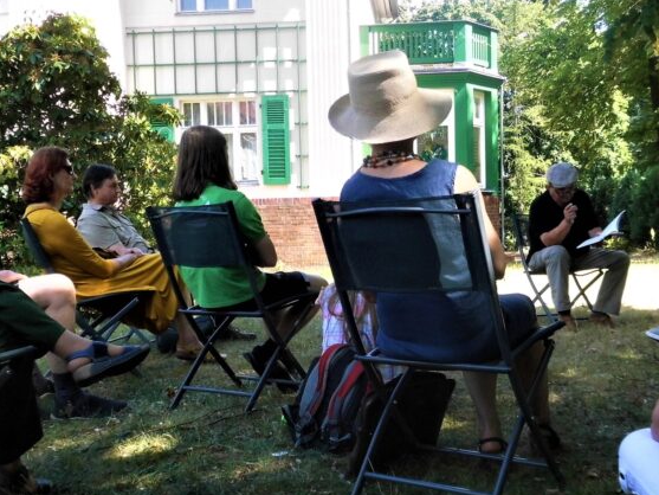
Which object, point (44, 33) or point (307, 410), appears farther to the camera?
point (44, 33)

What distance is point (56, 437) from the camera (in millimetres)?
4409

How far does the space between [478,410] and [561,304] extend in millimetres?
3785

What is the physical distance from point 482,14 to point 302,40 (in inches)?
1492

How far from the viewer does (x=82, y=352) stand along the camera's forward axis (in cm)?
357

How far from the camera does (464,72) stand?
1947 cm

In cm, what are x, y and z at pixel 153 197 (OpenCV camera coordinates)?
(-208, -59, 1139)

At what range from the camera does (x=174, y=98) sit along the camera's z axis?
1736cm

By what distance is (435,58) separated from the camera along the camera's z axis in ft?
63.7

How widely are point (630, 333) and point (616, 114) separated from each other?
24.2 meters

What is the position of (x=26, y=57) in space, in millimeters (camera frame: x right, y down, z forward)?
(-3226, -2021, 10412)

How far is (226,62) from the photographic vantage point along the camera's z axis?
17169mm

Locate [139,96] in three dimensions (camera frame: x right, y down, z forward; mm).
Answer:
(-2241, -1775, 11427)

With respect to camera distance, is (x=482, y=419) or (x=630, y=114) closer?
(x=482, y=419)

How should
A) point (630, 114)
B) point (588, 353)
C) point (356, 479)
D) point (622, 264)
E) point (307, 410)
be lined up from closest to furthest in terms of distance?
point (356, 479) → point (307, 410) → point (588, 353) → point (622, 264) → point (630, 114)

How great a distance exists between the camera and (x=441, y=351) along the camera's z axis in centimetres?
326

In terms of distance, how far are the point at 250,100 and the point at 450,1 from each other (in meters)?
41.2

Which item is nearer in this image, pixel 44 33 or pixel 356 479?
pixel 356 479

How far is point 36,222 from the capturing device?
5.41 metres

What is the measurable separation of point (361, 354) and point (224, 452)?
38.3 inches

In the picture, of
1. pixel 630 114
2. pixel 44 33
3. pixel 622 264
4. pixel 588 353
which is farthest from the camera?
pixel 630 114

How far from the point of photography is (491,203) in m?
18.3

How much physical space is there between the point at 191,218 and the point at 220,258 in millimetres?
247
